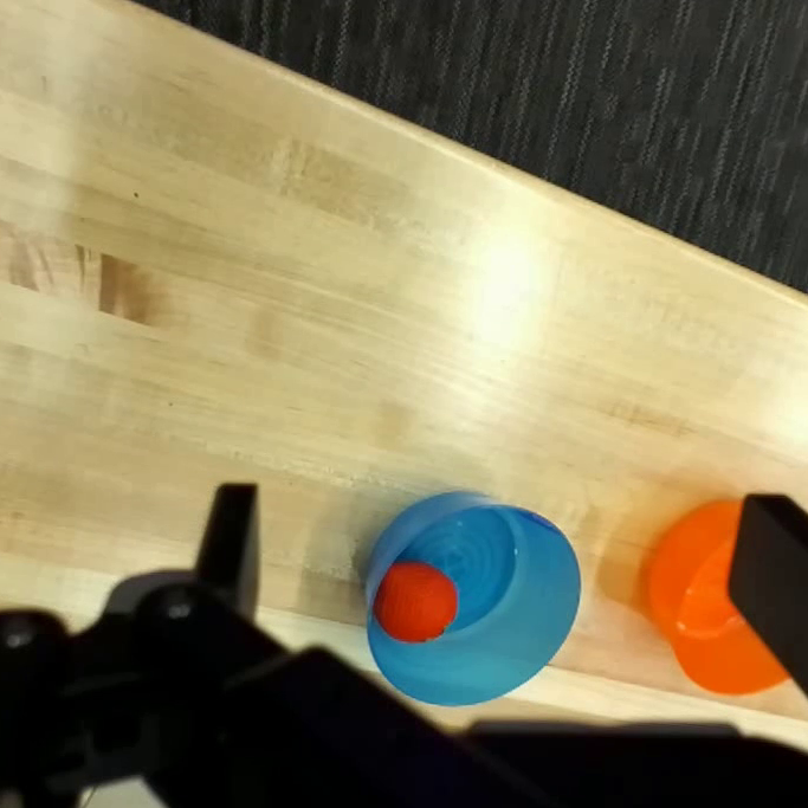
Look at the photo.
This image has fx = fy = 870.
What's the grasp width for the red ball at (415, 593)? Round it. Roughly 4 cm
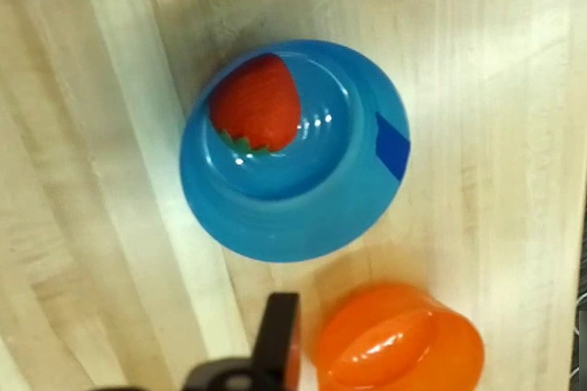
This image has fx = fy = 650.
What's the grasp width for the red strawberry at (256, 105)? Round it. Roughly 4 cm
